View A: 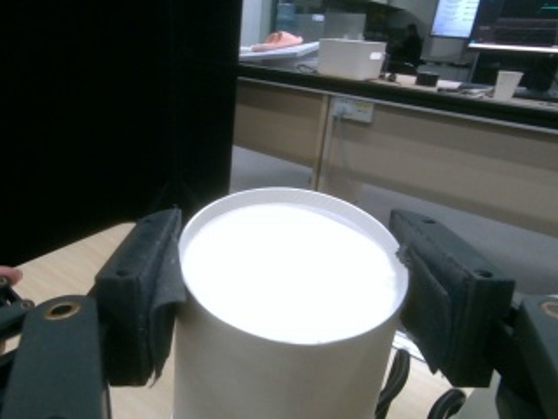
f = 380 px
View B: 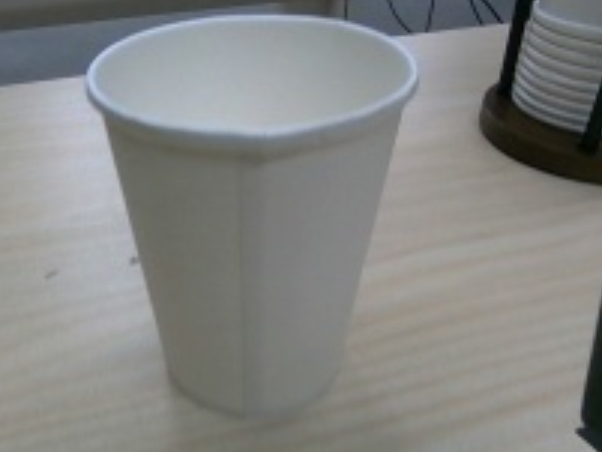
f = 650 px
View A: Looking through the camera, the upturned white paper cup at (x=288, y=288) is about 0.08 metres away.
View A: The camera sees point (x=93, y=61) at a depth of 1.07 metres.
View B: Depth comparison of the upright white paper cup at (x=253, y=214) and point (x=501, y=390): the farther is point (x=501, y=390).
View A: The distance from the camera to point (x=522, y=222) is 1.47 metres.
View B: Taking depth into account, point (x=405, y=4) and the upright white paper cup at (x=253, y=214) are 2.08 metres apart.
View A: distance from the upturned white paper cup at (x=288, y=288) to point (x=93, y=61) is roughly 1.22 metres
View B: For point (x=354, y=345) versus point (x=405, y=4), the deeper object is point (x=405, y=4).
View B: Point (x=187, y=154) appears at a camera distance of 0.13 metres.
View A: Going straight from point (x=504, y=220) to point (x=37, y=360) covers 1.70 metres.
